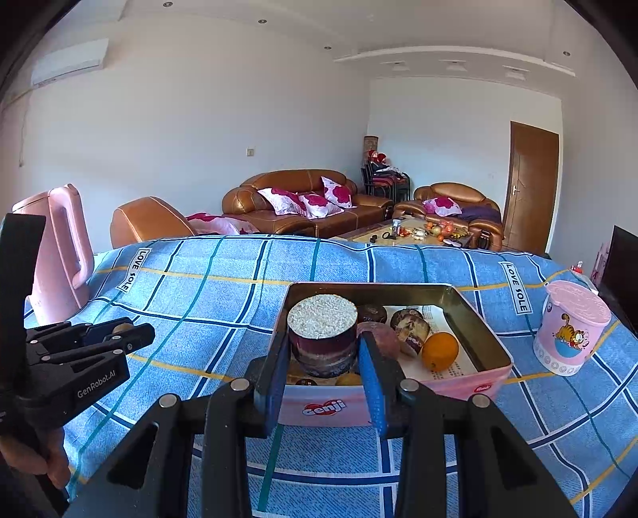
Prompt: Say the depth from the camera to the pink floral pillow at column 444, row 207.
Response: Close to 2.882 meters.

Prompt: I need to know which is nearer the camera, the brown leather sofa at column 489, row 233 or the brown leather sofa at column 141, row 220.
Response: The brown leather sofa at column 141, row 220 is closer.

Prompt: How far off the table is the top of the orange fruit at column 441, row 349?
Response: Its top is 0.031 meters up.

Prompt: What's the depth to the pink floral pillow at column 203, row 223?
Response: I'd say 1.323 meters.

